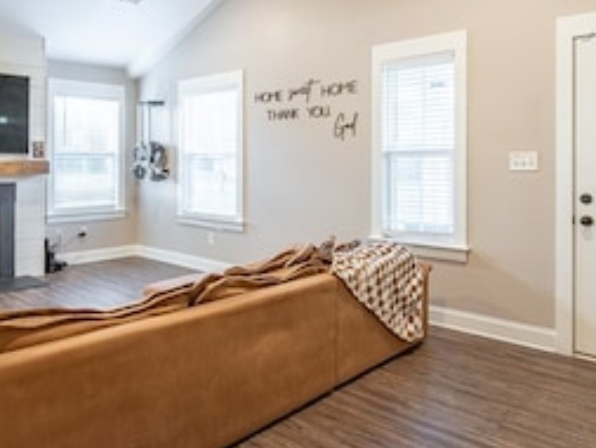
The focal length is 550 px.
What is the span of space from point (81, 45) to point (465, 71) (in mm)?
4192

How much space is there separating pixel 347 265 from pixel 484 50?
2013 mm

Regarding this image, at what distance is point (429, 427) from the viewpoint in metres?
2.96

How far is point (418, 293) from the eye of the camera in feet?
13.3

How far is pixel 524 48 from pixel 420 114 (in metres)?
0.87

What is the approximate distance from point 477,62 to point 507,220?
1.16 metres

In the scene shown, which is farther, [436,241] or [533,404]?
[436,241]

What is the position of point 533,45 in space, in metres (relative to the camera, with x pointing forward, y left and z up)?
(4.03, -1.56, 1.25)

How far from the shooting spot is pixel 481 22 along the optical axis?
4.19 metres

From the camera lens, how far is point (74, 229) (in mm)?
6474

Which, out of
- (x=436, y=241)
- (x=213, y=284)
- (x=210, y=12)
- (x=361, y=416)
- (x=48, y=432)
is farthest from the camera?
(x=210, y=12)

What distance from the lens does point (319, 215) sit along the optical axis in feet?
17.3

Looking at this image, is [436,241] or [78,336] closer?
[78,336]

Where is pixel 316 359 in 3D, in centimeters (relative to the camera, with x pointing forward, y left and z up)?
(309, -6, -69)

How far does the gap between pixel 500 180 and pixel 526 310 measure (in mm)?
908

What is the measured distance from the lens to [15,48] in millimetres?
5340

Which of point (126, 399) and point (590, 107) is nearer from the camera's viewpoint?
point (126, 399)

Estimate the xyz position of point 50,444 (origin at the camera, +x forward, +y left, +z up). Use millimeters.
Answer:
(1828, 843, -727)

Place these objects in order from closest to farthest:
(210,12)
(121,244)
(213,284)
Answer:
(213,284), (210,12), (121,244)

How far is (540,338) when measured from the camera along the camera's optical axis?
420 centimetres

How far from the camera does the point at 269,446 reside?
266 centimetres

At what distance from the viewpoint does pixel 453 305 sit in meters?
4.55

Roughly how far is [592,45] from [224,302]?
9.71 ft
